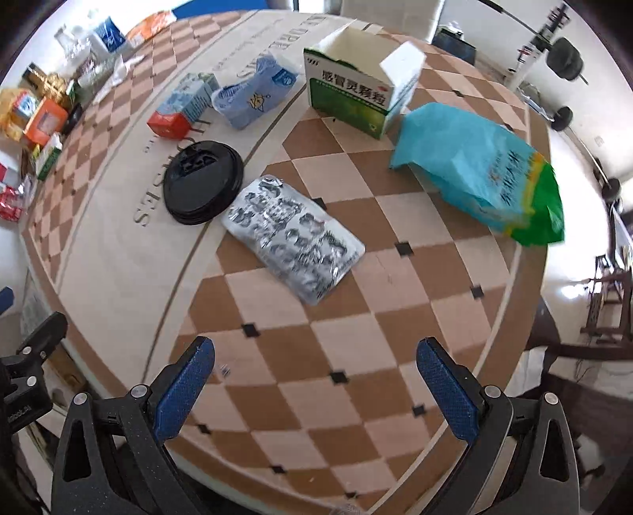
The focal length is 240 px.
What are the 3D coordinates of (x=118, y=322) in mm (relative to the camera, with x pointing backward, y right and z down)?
(-207, -223, 60)

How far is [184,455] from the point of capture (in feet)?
0.615

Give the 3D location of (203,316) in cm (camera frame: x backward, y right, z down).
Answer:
(-20.2, -10.0, 4.3)

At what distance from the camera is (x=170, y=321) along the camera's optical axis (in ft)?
0.666

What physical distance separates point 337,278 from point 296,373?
87mm

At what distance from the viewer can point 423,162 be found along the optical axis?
0.166 meters

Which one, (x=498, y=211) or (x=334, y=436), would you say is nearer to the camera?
(x=498, y=211)

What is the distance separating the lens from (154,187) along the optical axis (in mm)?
219

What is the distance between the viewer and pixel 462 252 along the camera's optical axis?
19.5 cm

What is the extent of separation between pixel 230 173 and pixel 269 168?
37 millimetres

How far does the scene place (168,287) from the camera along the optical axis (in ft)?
0.678

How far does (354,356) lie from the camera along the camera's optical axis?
0.628 ft

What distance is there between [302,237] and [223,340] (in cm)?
11.3

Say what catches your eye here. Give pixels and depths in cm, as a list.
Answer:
- black lid (203, 182): 20.1 cm
- tabletop (395, 317): 19.3 cm
- silver blister pack (294, 241): 19.8 cm
- teal packet (486, 170): 15.3 cm
- open green medicine box (356, 95): 16.9 cm

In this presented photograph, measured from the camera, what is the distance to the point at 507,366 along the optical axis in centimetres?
17.9

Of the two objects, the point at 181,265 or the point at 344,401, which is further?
the point at 181,265

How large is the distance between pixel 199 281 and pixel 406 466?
27.5 cm
